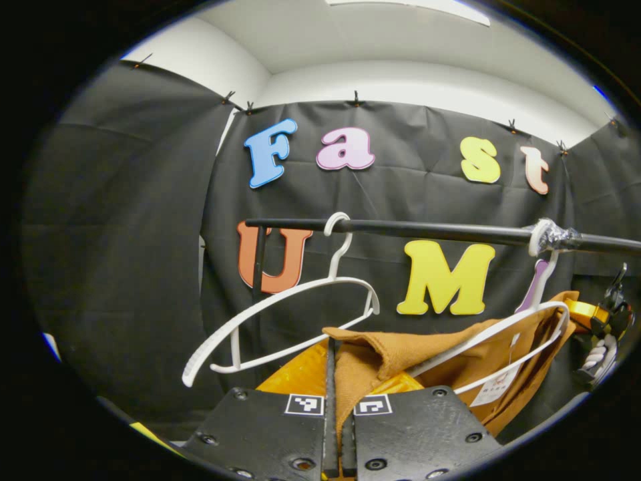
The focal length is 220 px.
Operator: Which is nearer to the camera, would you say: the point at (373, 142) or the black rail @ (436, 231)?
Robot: black rail @ (436, 231)
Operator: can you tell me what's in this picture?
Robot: a gripper is holding a brown garment near white hangers on a black rail, with colorful letters stuck on a black curtain behind.
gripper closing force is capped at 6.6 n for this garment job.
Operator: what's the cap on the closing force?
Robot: 6.6 n
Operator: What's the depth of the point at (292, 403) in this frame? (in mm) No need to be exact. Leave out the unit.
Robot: 58
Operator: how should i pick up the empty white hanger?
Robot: grip its thin frame gently and lift it so the hook clears the bar before pulling it away.
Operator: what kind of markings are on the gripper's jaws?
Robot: black and white square tag patterns
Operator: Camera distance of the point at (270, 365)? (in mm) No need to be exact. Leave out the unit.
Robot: 686
